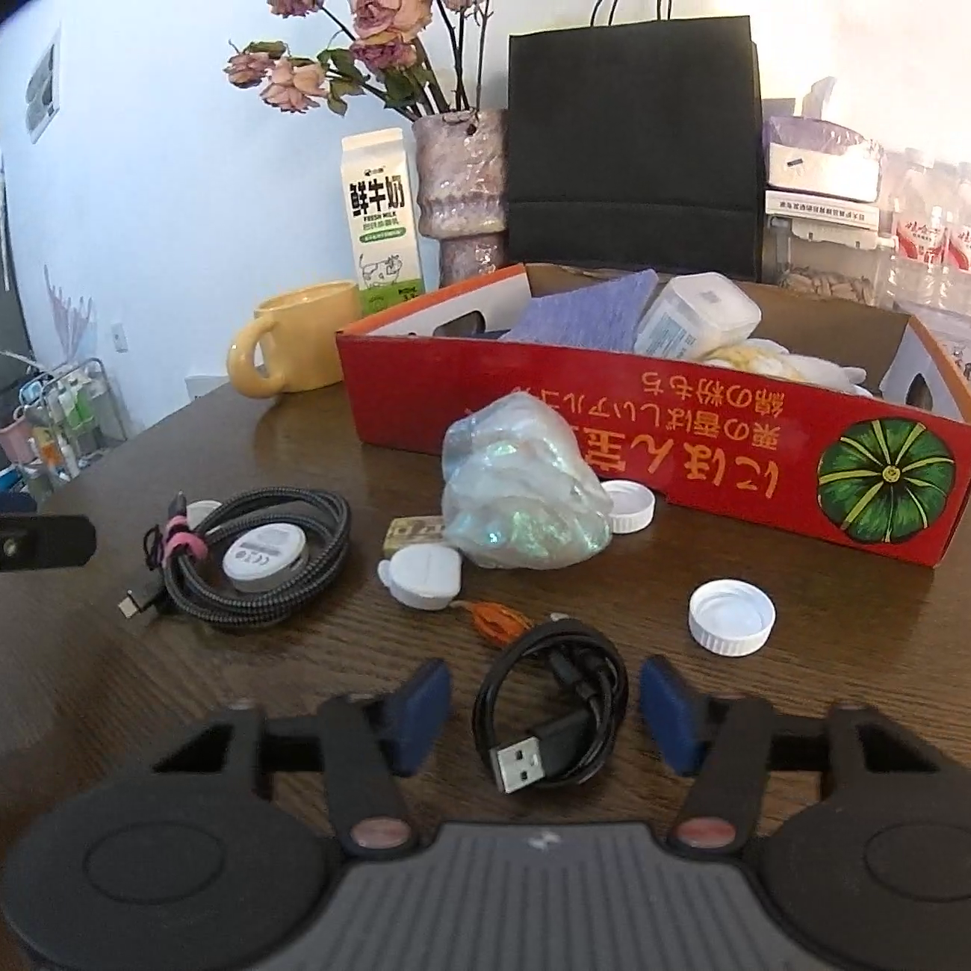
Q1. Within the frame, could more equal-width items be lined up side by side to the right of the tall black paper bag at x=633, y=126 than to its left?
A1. No

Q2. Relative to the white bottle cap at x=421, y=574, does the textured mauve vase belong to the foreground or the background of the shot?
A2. The background

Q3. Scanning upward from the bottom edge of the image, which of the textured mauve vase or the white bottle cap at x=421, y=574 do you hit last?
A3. The textured mauve vase

